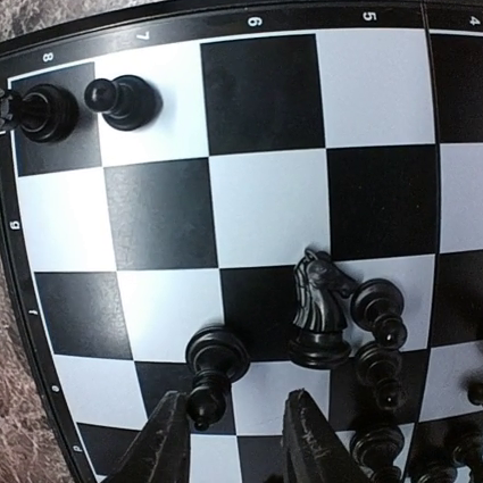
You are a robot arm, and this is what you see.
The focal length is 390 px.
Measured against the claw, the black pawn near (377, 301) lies right.
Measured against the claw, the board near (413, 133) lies right.
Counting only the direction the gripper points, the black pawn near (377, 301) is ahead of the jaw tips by 0.017 meters.
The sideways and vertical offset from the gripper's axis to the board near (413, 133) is 0.048 meters right and 0.064 meters up.
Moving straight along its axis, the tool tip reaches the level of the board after 0.035 meters.
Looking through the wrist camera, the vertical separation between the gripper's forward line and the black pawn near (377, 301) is 0.023 meters up.
